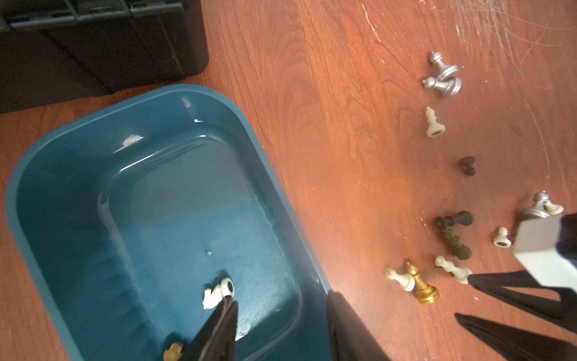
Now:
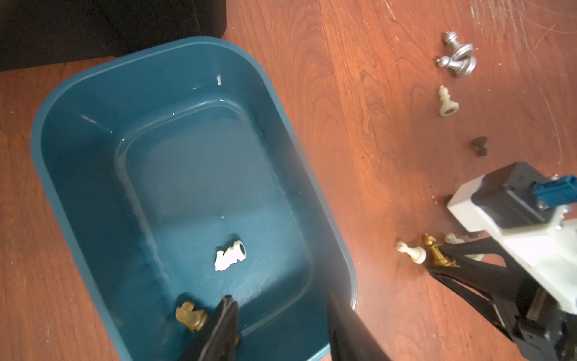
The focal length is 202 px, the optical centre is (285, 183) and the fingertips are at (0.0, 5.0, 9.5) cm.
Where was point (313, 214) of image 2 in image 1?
[296, 246]
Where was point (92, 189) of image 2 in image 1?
[72, 242]
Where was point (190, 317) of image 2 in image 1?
[178, 359]
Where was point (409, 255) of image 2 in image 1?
[398, 282]
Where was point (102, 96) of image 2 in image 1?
[78, 149]
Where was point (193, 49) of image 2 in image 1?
[168, 97]
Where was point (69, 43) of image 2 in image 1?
[46, 90]
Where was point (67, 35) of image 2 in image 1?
[42, 84]
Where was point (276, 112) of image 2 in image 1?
[254, 149]
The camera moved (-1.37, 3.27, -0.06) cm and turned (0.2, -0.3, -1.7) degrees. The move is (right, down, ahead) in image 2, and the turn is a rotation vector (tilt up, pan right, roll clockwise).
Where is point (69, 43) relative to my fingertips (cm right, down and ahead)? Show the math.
Same point in image 1: (46, 90)
Lens distortion: small
With the camera's turn undone = (46, 90) rotated by (-0.2, 0.3, 1.7) degrees = (52, 84)
Shift in y = 84 - 43 = 41 px
Pixels from centre = 84 - 183 = -99 px
Depth = (focal length × move down - pixels from centre × move ahead) / shift = (202 × 3.27 - (-99) × (-0.06)) / 41 = (660.54 - 5.94) / 41 = 654.6 / 41 = 16.0 cm
Right of the camera ≈ -17.1 cm
Down from the camera ≈ -10.5 cm
From the fingertips = (right, down, depth) - fingertips = (-17.1, -10.5, 16.0) - (0.0, 5.0, 9.5) = (-17.1, -15.5, 6.5) cm
If I closed now, would that point be between the fingertips? no
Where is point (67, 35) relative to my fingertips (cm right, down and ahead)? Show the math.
Same point in image 1: (42, 84)
Lens distortion: small
With the camera's turn undone = (42, 84) rotated by (-0.2, 0.3, 1.7) degrees = (48, 78)
Shift in y = 78 - 35 = 43 px
Pixels from centre = 78 - 183 = -105 px
Depth = (focal length × move down - pixels from centre × move ahead) / shift = (202 × 3.27 - (-105) × (-0.06)) / 43 = (660.54 - 6.3) / 43 = 654.24 / 43 = 15.2 cm
Right of the camera ≈ -16.4 cm
Down from the camera ≈ -10.5 cm
From the fingertips = (right, down, depth) - fingertips = (-16.4, -10.5, 15.2) - (0.0, 5.0, 9.5) = (-16.4, -15.5, 5.7) cm
If I closed now, would that point be between the fingertips? no
